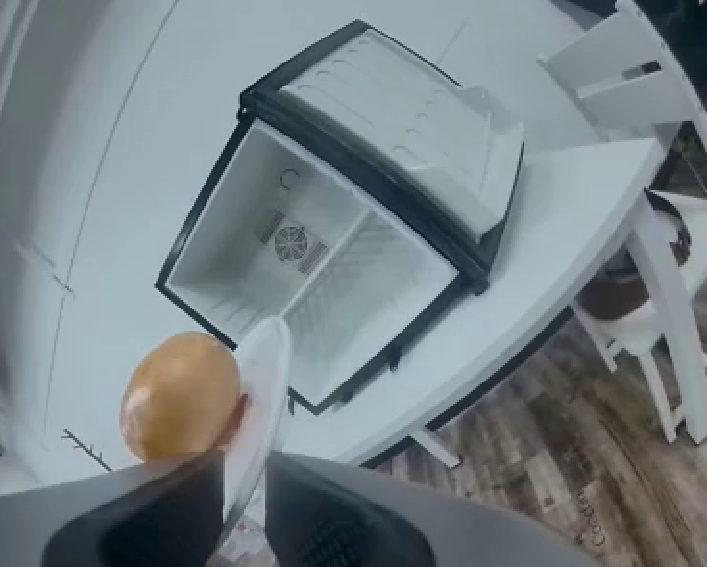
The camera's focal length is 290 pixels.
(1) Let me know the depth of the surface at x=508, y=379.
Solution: Depth: 1.24 m.
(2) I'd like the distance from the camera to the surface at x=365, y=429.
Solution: It's 0.47 m away.
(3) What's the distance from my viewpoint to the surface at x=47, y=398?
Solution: Somewhere near 1.44 m.
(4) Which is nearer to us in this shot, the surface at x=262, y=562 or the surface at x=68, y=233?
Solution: The closer one is the surface at x=68, y=233.
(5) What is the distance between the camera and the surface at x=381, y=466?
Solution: Looks like 1.40 m.
